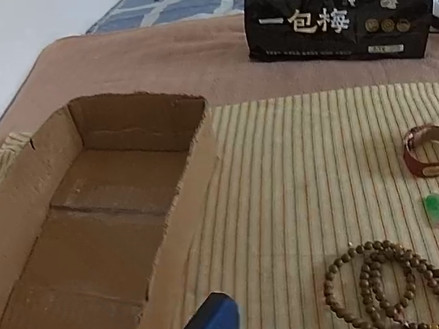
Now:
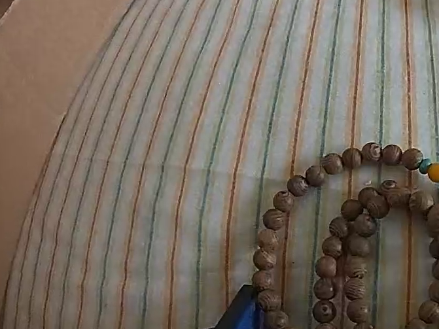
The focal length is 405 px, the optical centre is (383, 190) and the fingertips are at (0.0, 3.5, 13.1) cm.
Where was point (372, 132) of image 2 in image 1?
[368, 233]
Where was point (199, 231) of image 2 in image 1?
[299, 280]
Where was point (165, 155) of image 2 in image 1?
[271, 249]
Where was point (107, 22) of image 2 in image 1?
[206, 181]
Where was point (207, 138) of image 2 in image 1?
[291, 241]
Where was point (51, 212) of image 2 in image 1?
[201, 282]
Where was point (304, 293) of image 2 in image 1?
[355, 296]
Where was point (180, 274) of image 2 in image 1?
[292, 299]
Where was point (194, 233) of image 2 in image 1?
[297, 281]
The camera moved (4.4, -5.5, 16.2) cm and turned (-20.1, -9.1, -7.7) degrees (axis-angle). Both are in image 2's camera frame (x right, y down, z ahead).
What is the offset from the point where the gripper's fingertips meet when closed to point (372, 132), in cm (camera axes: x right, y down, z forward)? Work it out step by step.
Match in image 1: (368, 233)
Lens distortion: small
With the camera's turn undone = (368, 233) rotated by (20.1, 9.1, 7.7) degrees = (438, 91)
Shift in x = 438 - 372 = 66 px
Pixels from centre = 438 - 383 = 55 px
Depth = (focal length * move right - pixels from centre * move ahead) / shift = (405 * 4.4 - 55 * 16.2) / 66 = (1782 - 891) / 66 = 891 / 66 = 13.5 cm
Right of the camera = (x - centre x) * depth / focal length = (372 - 383) * 13.5 / 405 = -0.4 cm
Down from the camera = (y - centre y) * depth / focal length = (132 - 190) * 13.5 / 405 = -1.9 cm
Offset = (right, down, depth) - fingertips = (-0.4, -1.9, 13.5) - (0.0, 3.5, 13.1) = (-0.4, -5.4, 0.4) cm
If I closed now, would that point be between the fingertips? no
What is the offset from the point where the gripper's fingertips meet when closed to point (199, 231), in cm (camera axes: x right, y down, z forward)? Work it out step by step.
Match in image 1: (299, 280)
Lens distortion: large, but it has little effect on this depth
With the camera's turn undone = (299, 280) rotated by (20.1, 9.1, 7.7) degrees = (364, 129)
Shift in x = 364 - 199 = 165 px
Pixels from centre = 364 - 383 = -19 px
Depth = (focal length * move right - pixels from centre * move ahead) / shift = (405 * 4.4 - (-19) * 16.2) / 165 = (1782 - (-307.8)) / 165 = 2089.8 / 165 = 12.7 cm
Right of the camera ~ -6.2 cm
Down from the camera ~ 1.4 cm
Offset = (right, down, depth) - fingertips = (-6.2, 1.4, 12.7) - (0.0, 3.5, 13.1) = (-6.2, -2.1, -0.4) cm
If I closed now, would that point be between the fingertips? no
